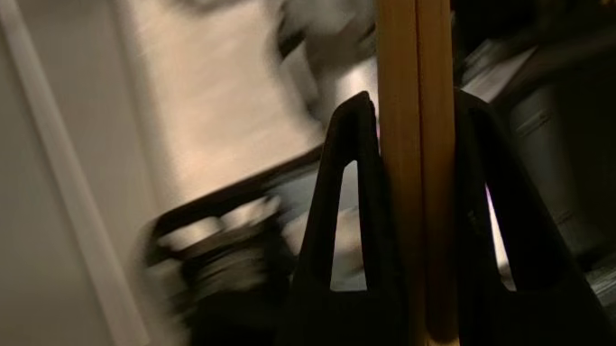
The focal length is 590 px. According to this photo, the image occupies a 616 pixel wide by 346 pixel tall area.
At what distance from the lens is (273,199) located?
448 mm

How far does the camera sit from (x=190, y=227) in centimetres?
45.3

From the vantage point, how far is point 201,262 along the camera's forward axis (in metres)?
0.44

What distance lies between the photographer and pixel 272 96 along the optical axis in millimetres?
1092

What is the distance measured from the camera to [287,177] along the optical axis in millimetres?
454

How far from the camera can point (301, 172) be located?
17.96 inches
